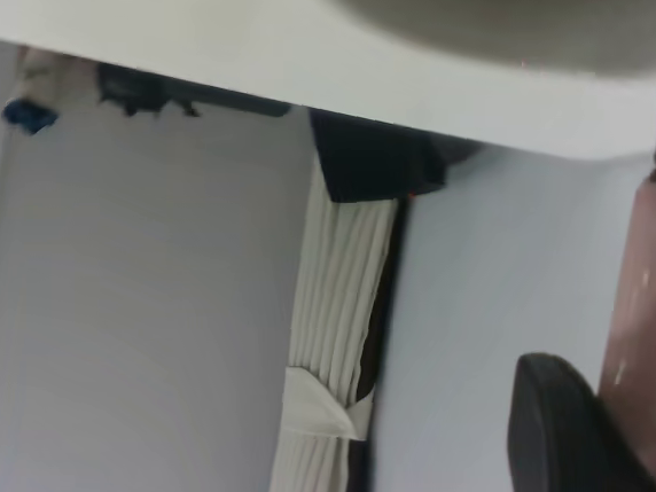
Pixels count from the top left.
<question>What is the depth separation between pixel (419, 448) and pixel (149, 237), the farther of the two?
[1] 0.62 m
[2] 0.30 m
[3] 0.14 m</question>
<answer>[2] 0.30 m</answer>
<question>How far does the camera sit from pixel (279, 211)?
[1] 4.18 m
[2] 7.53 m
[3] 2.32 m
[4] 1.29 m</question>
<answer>[4] 1.29 m</answer>
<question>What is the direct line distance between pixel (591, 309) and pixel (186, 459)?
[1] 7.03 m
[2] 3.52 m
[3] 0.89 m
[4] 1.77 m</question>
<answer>[3] 0.89 m</answer>
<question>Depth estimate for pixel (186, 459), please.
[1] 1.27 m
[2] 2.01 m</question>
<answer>[1] 1.27 m</answer>
